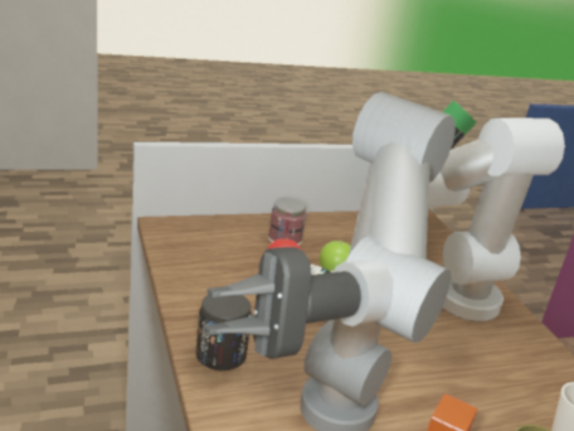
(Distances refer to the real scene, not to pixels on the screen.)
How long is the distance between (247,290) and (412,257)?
0.215m

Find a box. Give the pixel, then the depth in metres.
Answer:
(448, 429), 1.017 metres

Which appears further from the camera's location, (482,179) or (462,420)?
(482,179)

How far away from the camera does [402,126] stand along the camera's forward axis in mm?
869

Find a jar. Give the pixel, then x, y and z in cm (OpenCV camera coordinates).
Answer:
(287,219), at (0.3, 1.0, 152.0)

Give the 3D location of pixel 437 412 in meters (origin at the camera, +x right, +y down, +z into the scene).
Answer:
(0.230, 0.300, 1.035)

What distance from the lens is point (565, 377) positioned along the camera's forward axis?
1264mm

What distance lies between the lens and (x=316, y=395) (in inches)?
42.93

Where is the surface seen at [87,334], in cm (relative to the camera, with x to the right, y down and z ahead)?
(-66.8, 40.0, 235.5)

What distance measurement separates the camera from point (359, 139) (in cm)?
90.3

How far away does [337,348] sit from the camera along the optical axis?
1.027m

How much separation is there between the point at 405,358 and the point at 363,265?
544mm

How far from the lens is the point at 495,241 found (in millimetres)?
1331

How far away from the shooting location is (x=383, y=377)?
1.074 m

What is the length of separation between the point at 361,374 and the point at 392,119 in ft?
1.248

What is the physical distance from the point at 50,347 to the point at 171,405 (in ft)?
1.935

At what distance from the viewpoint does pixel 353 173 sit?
1717 millimetres
